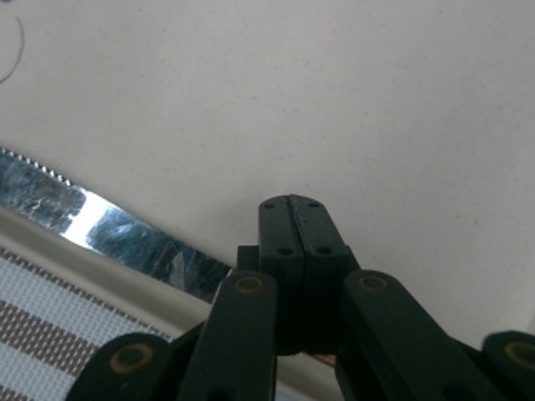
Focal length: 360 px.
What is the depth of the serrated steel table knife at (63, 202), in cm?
10.4
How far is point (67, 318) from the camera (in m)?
0.110
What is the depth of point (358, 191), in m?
0.121
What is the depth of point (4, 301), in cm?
10.7
